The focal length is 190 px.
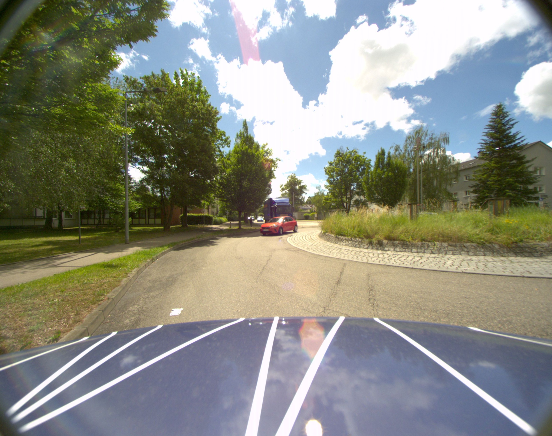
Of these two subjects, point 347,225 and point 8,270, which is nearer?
point 8,270

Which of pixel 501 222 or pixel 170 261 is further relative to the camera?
pixel 501 222

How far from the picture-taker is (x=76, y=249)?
9.42 meters

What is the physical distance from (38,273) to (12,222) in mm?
26259

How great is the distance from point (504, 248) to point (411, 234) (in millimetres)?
2468

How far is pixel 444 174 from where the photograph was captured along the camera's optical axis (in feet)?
109

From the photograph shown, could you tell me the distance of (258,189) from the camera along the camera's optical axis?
1931 cm

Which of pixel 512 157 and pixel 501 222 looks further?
pixel 512 157

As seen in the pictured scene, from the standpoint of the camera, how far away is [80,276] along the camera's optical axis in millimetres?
5387

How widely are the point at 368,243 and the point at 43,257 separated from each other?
43.6 feet

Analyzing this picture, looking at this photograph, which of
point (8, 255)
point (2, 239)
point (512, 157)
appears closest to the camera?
point (8, 255)

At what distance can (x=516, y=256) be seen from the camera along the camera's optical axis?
5.97 m

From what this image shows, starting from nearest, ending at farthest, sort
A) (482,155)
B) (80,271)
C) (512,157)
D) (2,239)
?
(80,271), (2,239), (512,157), (482,155)

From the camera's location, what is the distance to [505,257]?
6.02m

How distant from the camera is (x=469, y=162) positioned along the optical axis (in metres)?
38.1

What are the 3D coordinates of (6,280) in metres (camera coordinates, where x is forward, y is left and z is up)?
(5.05, 7.05, -1.58)

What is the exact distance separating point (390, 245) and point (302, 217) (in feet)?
215

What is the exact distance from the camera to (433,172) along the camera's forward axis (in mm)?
30759

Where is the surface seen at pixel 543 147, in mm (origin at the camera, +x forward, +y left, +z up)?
(29659, -40822, 11160)

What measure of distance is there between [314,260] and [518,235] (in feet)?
21.7

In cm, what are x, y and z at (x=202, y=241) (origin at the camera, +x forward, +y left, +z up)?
(1366, 523, -154)

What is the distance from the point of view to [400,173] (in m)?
24.6

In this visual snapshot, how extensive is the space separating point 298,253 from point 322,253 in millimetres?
1087
